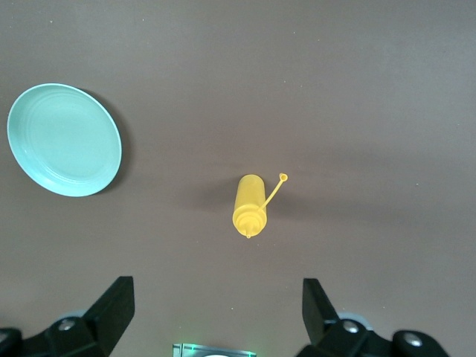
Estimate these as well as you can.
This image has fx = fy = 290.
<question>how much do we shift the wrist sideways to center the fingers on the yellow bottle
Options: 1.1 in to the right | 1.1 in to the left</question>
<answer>1.1 in to the right</answer>
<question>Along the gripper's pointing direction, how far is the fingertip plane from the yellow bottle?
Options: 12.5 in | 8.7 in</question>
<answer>8.7 in</answer>
